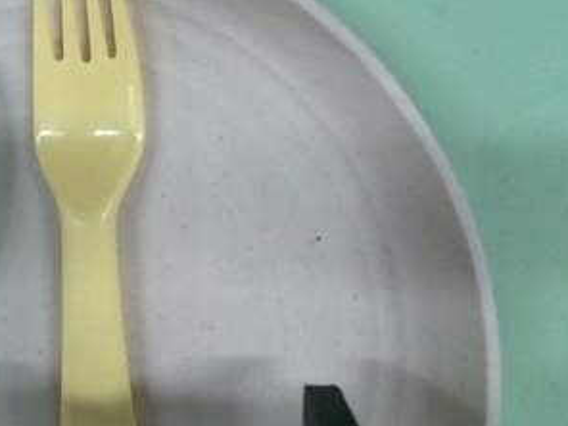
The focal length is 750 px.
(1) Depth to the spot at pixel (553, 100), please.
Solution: 18.3 centimetres.
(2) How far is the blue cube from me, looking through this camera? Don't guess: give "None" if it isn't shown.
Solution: None
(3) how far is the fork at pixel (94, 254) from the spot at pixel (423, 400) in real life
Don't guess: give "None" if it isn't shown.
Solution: 8.0 centimetres.
